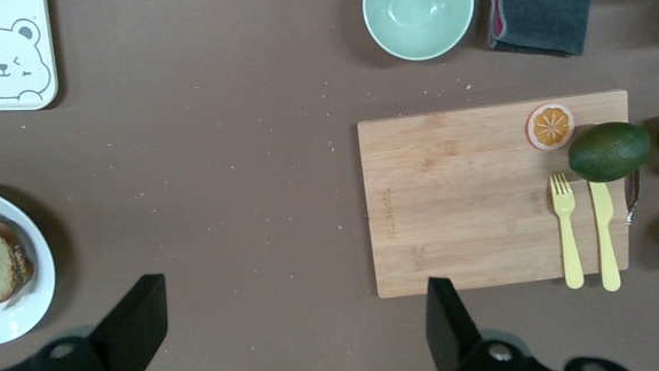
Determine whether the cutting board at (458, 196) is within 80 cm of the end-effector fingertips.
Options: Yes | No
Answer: Yes
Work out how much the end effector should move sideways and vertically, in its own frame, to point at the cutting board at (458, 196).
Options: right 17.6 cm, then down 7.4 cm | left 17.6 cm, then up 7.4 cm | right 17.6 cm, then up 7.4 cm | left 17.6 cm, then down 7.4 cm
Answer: right 17.6 cm, then down 7.4 cm
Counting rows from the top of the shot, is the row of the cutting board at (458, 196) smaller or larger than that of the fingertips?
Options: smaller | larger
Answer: smaller
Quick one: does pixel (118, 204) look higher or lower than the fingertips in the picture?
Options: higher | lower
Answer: higher
